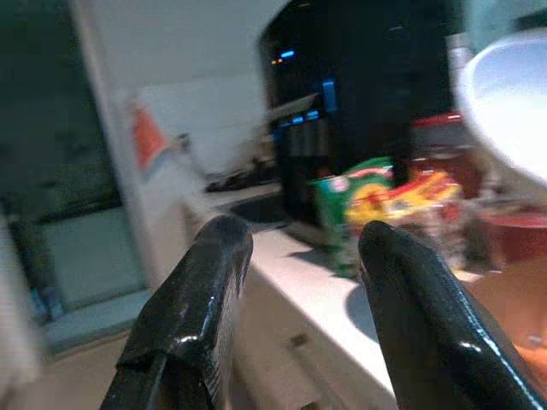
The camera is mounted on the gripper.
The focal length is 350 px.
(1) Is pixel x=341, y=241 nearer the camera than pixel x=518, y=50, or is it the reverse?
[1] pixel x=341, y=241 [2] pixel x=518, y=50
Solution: 2
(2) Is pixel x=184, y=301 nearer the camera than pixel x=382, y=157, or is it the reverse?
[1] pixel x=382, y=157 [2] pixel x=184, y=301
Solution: 2
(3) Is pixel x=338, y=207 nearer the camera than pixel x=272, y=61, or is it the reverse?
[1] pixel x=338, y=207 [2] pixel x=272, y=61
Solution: 1
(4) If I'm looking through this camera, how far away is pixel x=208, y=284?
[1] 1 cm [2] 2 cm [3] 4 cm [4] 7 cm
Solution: 4
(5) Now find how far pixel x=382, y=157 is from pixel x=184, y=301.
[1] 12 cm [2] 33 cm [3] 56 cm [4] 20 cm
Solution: 3
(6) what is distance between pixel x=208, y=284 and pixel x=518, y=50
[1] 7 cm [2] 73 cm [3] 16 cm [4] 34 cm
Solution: 4
